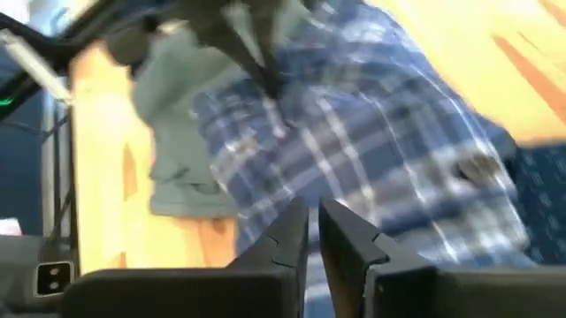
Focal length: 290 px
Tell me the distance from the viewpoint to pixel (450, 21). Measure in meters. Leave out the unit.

0.272

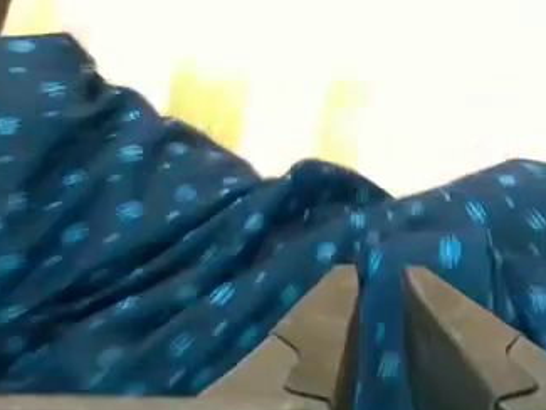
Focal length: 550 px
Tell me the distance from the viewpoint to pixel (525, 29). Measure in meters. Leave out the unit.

0.188

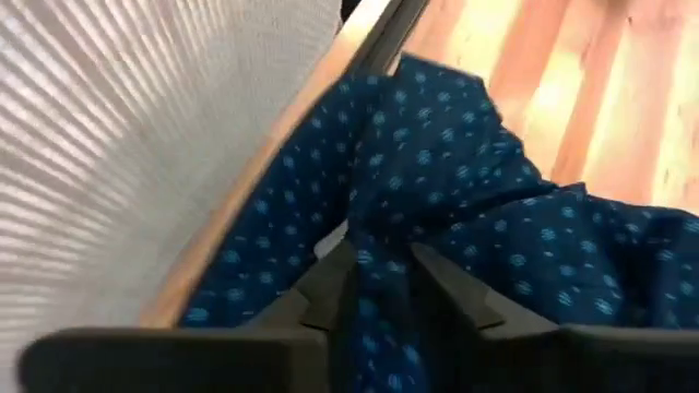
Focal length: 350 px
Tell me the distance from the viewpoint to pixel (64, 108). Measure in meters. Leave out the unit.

0.081

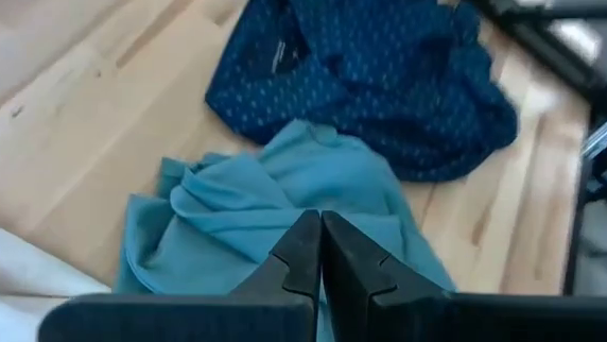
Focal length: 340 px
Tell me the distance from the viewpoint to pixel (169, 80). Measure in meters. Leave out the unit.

0.338

